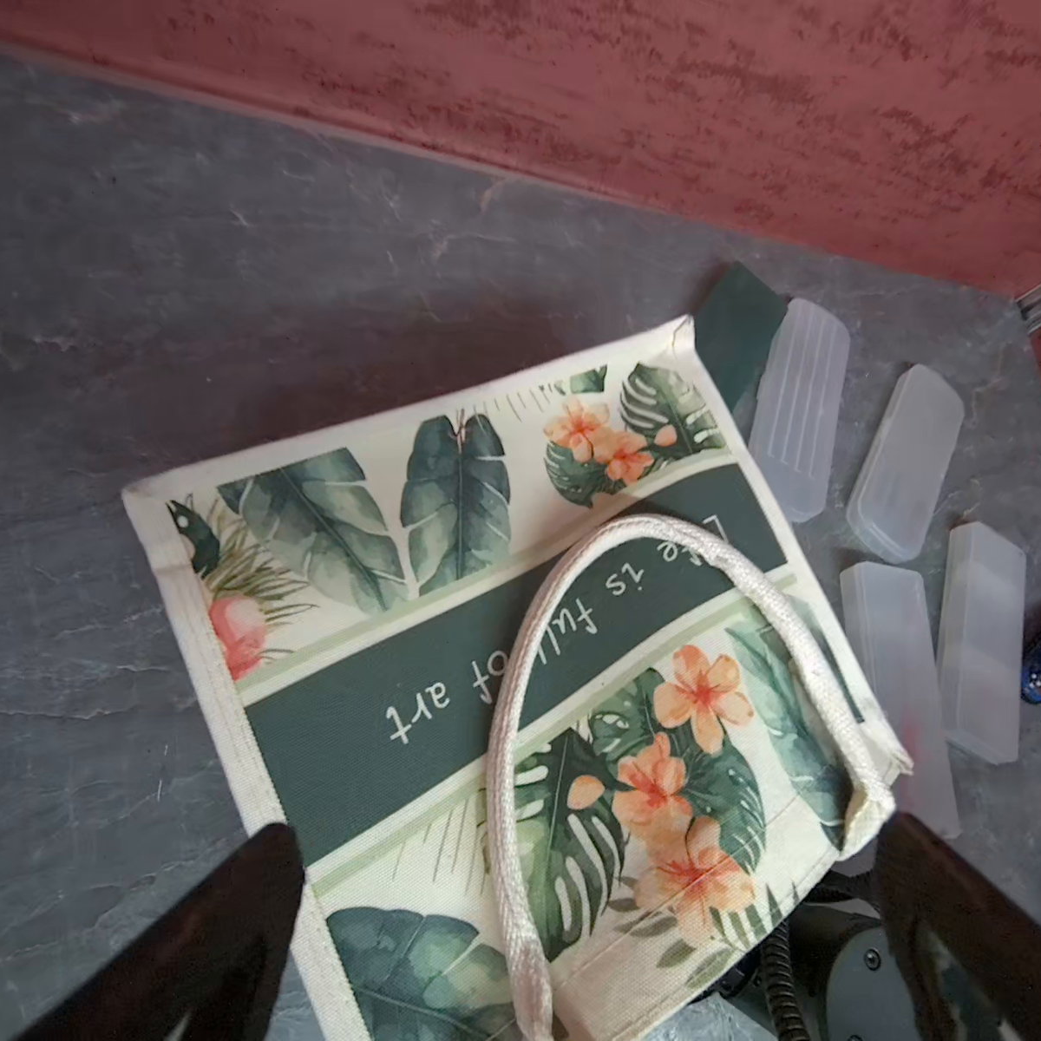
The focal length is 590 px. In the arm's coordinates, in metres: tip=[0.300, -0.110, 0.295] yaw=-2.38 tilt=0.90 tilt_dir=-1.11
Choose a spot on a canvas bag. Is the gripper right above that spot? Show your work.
Canvas bag: at (355, 551)
Where the gripper would land: (450, 797)
Error right in the picture ~ -0.048 m
Error up in the picture ~ 0.094 m
Picture right, in the arm's axes = (cos(yaw), sin(yaw)) = (cos(-2.38), sin(-2.38)) = (-0.724, -0.690)
Picture up, in the arm's axes = (-sin(yaw), cos(yaw)) = (0.690, -0.724)
Move = error right * picture right + error up * picture up = -0.048 * (-0.724, -0.690) + 0.094 * (0.690, -0.724) = (0.100, -0.035) m
Goal = tip + move = (0.300, -0.110) + (0.100, -0.035) = (0.400, -0.145) m
Distance to move = sqrt(0.100**2 + (-0.035)**2) = 0.106 m
Lined up (within 0.02 m)? 0.106 >= 0.02, so no
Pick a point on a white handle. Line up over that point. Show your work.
White handle: at (511, 887)
Where the gripper would land: (450, 797)
Error right in the picture ~ 0.025 m
Error up in the picture ~ -0.029 m
Picture right, in the arm's axes = (cos(yaw), sin(yaw)) = (cos(-2.38), sin(-2.38)) = (-0.724, -0.690)
Picture up, in the arm's axes = (-sin(yaw), cos(yaw)) = (0.690, -0.724)
Move = error right * picture right + error up * picture up = 0.025 * (-0.724, -0.690) + (-0.029) * (0.690, -0.724) = (-0.038, 0.004) m
Goal = tip + move = (0.300, -0.110) + (-0.038, 0.004) = (0.262, -0.106) m
Distance to move = sqrt((-0.038)**2 + 0.004**2) = 0.038 m
Lined up before the move (within 0.02 m)? 0.038 >= 0.02, so no
